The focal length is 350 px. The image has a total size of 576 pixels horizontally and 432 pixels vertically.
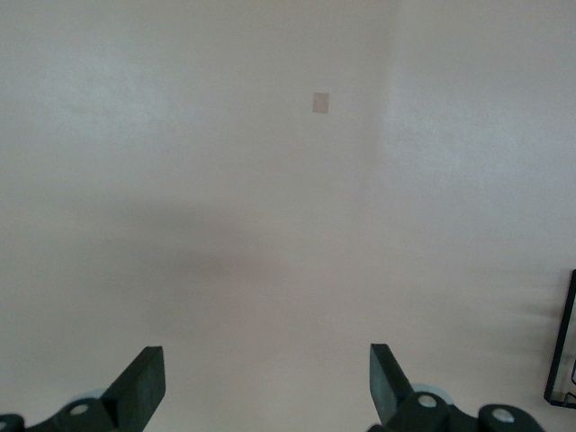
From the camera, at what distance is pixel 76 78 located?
54.7 cm

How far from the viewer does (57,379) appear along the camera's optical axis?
0.622 m

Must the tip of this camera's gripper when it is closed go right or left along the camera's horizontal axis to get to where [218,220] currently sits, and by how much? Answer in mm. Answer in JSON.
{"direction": "left", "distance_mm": 107}

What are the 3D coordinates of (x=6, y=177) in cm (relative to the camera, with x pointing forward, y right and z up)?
(57.7, -47.4, 7.1)

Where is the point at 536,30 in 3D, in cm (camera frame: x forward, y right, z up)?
(49.5, 35.2, 27.1)

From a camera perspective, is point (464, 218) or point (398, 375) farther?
point (464, 218)

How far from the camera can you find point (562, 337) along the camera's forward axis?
1.815 ft

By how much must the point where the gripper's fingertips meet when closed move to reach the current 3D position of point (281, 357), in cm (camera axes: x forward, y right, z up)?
(42.5, -0.6, -17.1)

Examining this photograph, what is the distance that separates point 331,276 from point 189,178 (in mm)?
277

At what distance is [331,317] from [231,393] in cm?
22.4

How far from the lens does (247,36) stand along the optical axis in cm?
52.1

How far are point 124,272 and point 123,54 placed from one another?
1.147ft

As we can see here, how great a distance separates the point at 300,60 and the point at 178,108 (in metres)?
0.201

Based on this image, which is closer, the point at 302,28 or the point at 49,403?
the point at 302,28

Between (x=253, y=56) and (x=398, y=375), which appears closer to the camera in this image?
(x=398, y=375)

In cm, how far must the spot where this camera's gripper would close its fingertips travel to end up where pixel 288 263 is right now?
40.2

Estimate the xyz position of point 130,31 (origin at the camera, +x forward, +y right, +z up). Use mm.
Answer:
(531, -246, 289)

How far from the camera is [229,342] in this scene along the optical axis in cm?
59.1

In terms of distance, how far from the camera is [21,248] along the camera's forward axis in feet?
1.944

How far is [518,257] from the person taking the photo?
542 mm

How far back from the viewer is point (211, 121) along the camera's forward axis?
1.781 feet

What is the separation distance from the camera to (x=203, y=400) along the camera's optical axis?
0.610m

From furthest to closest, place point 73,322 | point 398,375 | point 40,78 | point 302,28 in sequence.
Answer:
1. point 73,322
2. point 40,78
3. point 302,28
4. point 398,375

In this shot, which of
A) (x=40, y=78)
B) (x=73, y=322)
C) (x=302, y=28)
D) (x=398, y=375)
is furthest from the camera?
(x=73, y=322)

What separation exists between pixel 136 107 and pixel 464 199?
1.746 feet

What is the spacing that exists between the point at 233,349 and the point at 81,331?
0.890 ft

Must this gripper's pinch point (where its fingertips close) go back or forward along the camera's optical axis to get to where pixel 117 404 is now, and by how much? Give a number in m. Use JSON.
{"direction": "back", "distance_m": 0.051}
